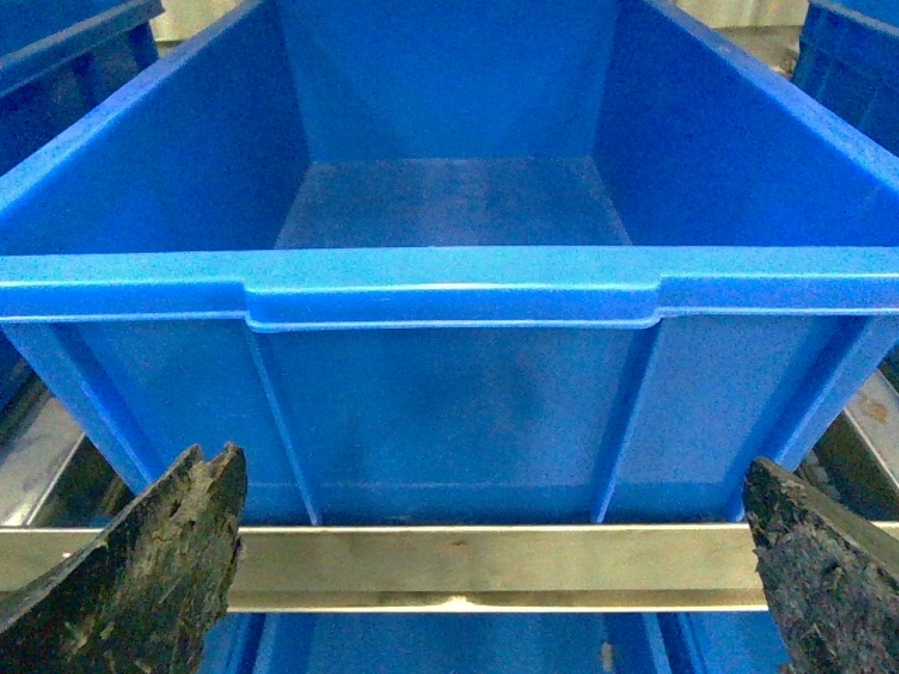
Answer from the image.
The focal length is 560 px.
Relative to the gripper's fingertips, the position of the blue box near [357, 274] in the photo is higher.
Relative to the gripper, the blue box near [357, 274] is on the left.
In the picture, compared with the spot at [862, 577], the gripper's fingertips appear higher.
